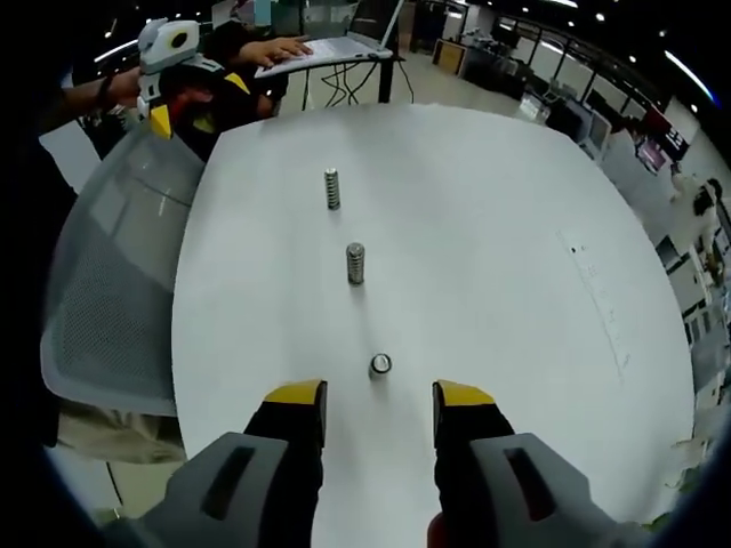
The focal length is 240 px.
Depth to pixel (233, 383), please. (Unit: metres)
about 0.189 metres
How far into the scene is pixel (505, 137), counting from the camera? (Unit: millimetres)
about 462 millimetres
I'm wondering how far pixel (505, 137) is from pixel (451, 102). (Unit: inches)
about 108.7 inches
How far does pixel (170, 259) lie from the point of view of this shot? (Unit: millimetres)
about 265 millimetres
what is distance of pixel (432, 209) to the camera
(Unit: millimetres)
about 306 millimetres
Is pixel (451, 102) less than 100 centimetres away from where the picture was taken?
nope
